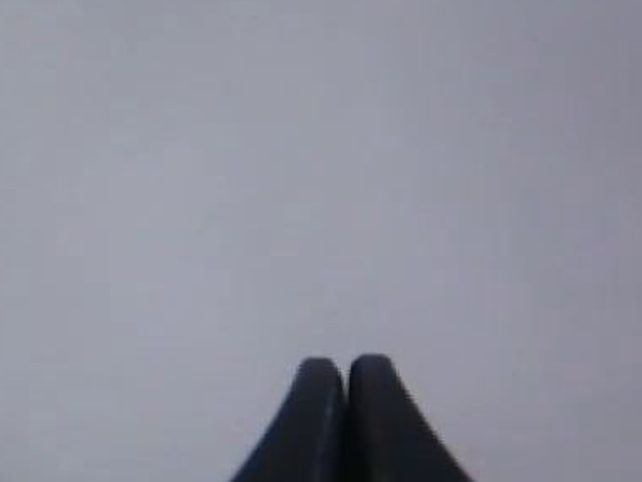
**Question:** Any idea how far the spot at (139,464) is from the spot at (56,2)? Report lengths in inches.
**Answer:** Approximately 11.3 inches

**Question:** how far away is the spot at (457,399) from the spot at (296,350)
Report lengths in inches.
**Answer:** Approximately 4.5 inches

**Question:** The spot at (139,158): less than 8 inches from camera? (yes/no)
**Answer:** No

**Question:** What is the depth value of the spot at (296,350)? Report lengths in inches.
**Answer:** Approximately 21.1 inches

